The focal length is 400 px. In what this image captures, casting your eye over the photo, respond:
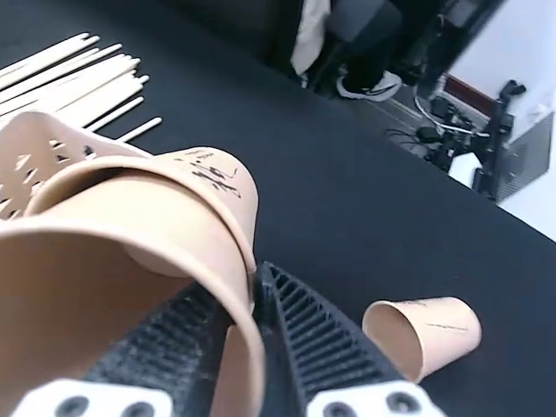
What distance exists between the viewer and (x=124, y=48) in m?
0.51

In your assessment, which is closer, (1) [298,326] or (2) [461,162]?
(1) [298,326]

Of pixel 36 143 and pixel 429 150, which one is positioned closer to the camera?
pixel 36 143

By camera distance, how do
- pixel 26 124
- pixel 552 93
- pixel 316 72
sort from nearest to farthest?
pixel 26 124
pixel 316 72
pixel 552 93

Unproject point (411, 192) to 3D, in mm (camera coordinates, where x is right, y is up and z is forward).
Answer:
(172, 21, 525)

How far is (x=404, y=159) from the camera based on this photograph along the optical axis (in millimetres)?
550

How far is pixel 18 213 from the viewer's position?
28.9 centimetres

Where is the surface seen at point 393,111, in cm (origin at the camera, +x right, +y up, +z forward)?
(54.0, 45.3, 189.7)

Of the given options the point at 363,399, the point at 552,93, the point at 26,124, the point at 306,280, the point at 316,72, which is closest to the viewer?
the point at 363,399

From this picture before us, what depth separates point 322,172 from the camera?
50.2 centimetres

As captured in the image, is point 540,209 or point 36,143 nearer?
point 36,143

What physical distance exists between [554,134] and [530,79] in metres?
0.52

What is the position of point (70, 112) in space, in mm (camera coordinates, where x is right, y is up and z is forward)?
(-224, 104, 438)

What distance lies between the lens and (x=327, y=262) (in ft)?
1.45

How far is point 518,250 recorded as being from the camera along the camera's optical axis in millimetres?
526

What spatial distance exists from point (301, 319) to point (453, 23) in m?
2.00

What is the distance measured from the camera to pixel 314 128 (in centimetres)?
53.2

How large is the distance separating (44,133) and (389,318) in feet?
1.09

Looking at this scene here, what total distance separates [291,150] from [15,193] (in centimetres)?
30.6

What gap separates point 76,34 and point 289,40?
39.5 cm

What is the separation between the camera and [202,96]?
1.650ft

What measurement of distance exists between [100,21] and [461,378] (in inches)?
23.47

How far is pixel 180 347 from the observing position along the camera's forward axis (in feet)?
0.30
